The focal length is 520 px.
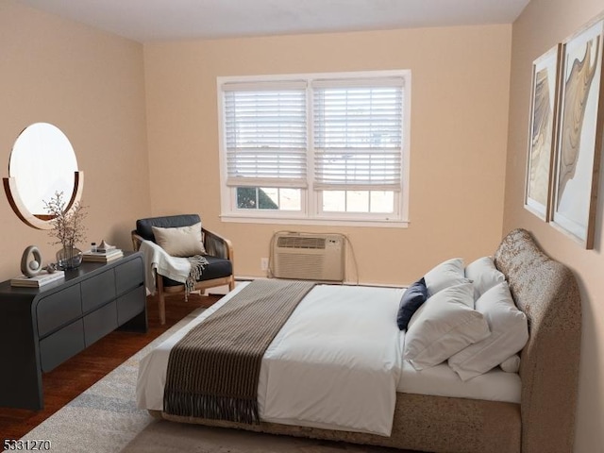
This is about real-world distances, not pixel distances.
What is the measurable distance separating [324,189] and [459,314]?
2.89 metres

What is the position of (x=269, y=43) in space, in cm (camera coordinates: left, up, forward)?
(32, 178, 507)

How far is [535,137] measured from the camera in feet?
10.9

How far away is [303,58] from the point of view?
5.01m

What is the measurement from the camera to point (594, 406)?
2.12 m

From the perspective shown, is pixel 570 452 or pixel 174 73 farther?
pixel 174 73

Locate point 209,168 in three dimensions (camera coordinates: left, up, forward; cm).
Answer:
(96, 60, 542)

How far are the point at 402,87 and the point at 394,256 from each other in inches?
63.6

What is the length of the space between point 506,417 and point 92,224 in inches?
144

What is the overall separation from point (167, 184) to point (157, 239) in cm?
96

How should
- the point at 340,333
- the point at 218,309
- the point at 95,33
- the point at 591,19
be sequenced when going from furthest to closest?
the point at 95,33 > the point at 218,309 > the point at 340,333 > the point at 591,19

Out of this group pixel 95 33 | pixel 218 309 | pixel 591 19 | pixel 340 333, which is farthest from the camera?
pixel 95 33

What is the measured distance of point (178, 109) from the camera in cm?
539

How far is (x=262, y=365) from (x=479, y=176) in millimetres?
3118

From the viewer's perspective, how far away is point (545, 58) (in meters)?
3.13

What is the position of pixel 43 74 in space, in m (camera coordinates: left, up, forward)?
(1.95, 1.15, 3.93)

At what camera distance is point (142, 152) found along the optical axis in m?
5.39

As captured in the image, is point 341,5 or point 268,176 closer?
point 341,5

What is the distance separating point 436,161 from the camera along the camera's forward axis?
489 cm

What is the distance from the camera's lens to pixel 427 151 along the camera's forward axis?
490 cm

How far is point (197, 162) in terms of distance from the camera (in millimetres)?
5438

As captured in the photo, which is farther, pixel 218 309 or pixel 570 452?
pixel 218 309

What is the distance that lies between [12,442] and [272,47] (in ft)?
12.8
